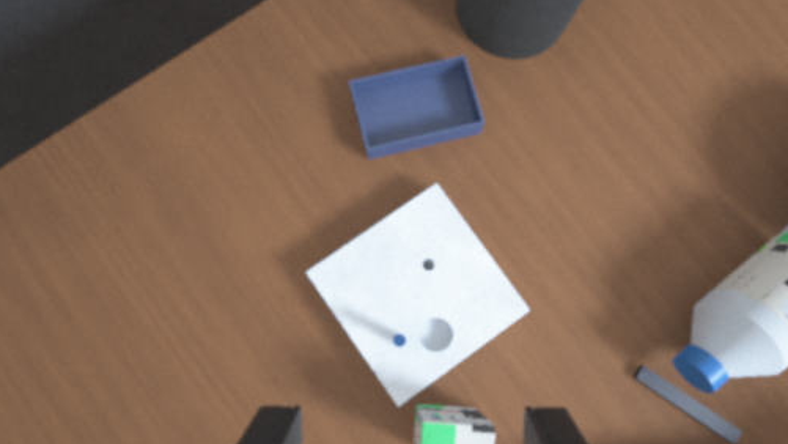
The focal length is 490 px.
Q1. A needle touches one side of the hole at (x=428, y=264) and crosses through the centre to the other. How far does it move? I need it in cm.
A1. About 1 cm.

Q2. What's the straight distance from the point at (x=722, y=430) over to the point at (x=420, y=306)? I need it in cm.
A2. About 23 cm.

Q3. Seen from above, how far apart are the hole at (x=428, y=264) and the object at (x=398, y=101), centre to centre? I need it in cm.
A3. About 12 cm.

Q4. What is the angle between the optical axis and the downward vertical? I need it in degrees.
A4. About 13 degrees.

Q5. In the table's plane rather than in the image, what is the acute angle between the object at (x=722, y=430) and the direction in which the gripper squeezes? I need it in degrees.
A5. About 34 degrees.

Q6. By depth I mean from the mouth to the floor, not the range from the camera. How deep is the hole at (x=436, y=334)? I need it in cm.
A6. About 1 cm.

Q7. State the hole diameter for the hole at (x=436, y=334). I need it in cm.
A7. About 2 cm.

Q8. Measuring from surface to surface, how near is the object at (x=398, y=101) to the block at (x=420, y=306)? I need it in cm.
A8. About 3 cm.

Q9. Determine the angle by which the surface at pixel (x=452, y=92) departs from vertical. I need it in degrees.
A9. About 90 degrees.

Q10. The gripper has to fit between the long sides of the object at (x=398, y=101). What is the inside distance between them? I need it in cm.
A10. About 5 cm.

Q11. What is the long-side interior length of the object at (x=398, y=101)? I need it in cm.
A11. About 8 cm.

